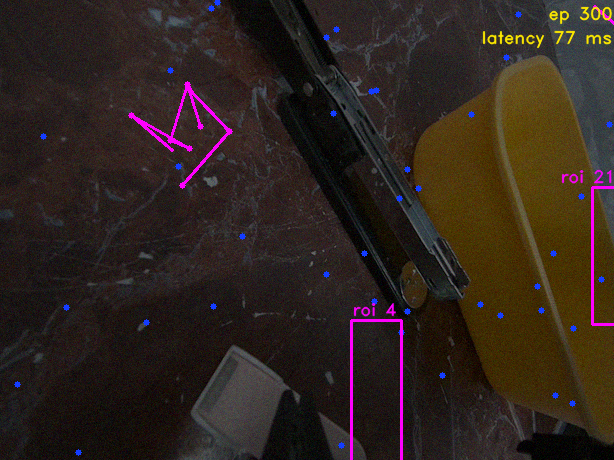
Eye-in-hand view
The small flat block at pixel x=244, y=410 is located 2 cm from the end effector's fingertips.
